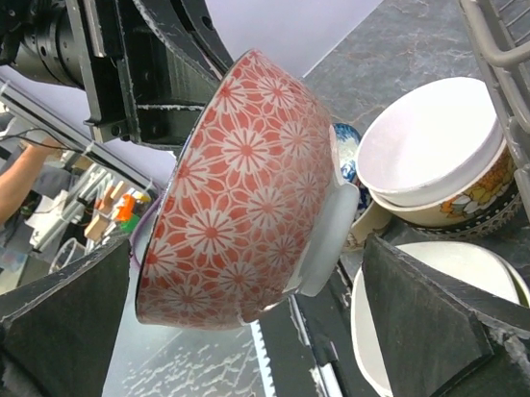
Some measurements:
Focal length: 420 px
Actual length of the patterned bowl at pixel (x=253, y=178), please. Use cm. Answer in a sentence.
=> Judging from the image, the patterned bowl at pixel (x=253, y=178) is about 9 centimetres long.
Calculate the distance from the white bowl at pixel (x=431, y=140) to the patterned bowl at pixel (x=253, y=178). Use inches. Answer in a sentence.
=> Measured point to point, the white bowl at pixel (x=431, y=140) and the patterned bowl at pixel (x=253, y=178) are 9 inches apart.
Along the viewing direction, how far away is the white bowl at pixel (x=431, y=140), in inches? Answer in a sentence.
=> In this image, the depth of the white bowl at pixel (x=431, y=140) is roughly 12 inches.
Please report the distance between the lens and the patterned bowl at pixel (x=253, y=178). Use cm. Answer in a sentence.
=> The patterned bowl at pixel (x=253, y=178) sits 12 centimetres from the camera.
